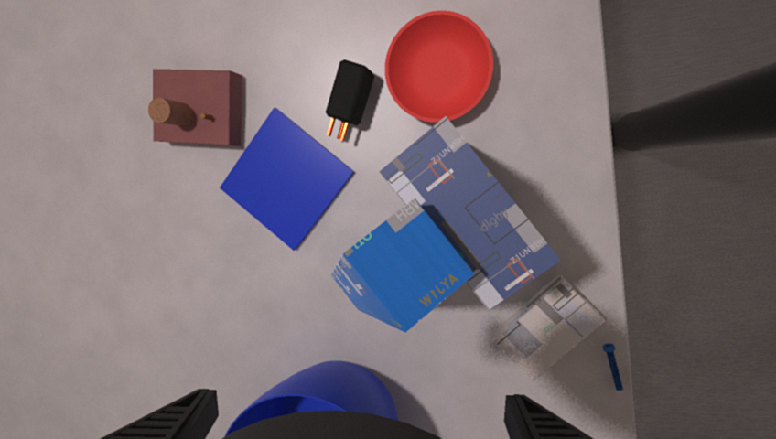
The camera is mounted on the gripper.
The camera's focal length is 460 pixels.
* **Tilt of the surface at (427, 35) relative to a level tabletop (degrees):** 41
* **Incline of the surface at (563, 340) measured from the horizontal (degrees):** 0
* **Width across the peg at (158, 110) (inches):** 0.8
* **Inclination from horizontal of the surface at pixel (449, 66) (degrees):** 0
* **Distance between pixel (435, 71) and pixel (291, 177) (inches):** 6.3
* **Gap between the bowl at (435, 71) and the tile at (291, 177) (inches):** 2.8
